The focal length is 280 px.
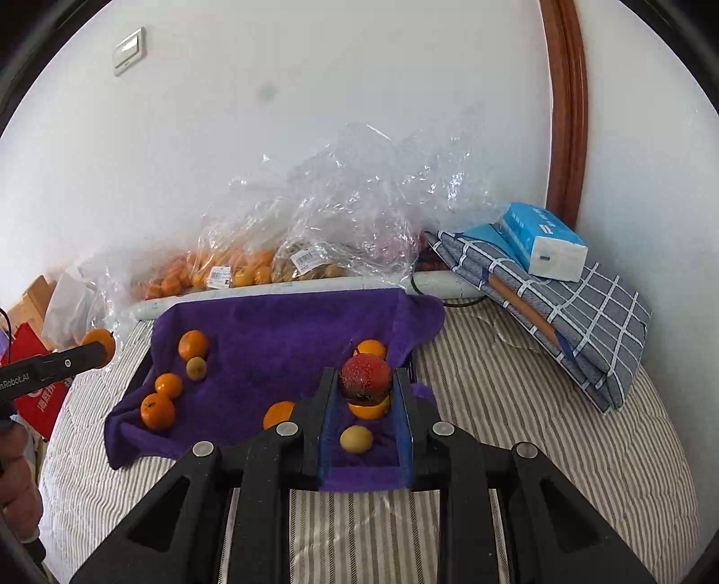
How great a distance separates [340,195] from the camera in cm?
37.3

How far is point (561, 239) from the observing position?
0.27m

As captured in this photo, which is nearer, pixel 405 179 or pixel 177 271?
pixel 405 179

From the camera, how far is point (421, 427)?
0.256 feet

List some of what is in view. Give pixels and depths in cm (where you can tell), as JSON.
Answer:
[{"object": "red bag", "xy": [36, 395]}, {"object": "blue tissue pack", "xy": [539, 245], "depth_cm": 28.5}, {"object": "folded checked cloth", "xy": [575, 315], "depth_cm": 23.5}, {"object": "yellow fruit", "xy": [355, 439], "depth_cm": 19.4}, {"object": "red fruit", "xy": [364, 378], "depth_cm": 10.7}]

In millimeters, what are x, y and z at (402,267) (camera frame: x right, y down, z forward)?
(44, -44, 323)

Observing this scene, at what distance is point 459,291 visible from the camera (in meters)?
0.33

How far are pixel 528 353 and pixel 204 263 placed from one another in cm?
50.8

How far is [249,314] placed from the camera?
0.33 metres

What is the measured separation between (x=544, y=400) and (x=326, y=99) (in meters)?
0.49

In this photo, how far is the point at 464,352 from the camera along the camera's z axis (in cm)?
28.1

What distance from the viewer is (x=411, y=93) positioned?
33.8cm

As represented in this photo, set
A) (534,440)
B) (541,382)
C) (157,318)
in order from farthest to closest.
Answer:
(157,318) > (541,382) > (534,440)

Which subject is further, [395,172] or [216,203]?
[216,203]

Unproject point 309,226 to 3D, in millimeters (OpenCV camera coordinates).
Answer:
(-80, -114, 384)

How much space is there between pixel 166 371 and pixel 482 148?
1.943ft

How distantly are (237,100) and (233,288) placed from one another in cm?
31.1

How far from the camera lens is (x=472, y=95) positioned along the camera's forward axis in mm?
336
